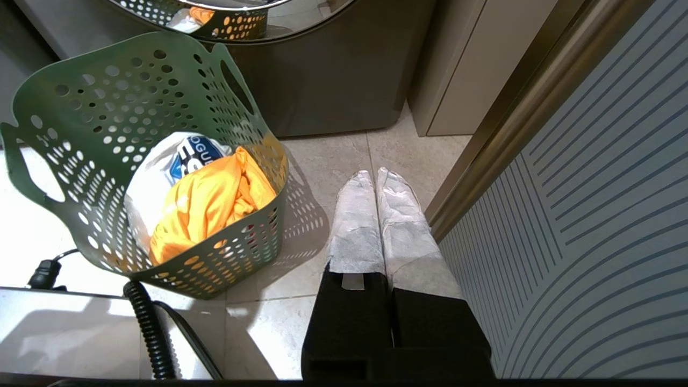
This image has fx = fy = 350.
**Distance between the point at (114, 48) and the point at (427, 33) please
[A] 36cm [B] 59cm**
B

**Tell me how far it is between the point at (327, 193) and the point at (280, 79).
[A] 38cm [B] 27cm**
B

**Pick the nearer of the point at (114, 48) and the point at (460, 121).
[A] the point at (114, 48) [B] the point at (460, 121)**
A

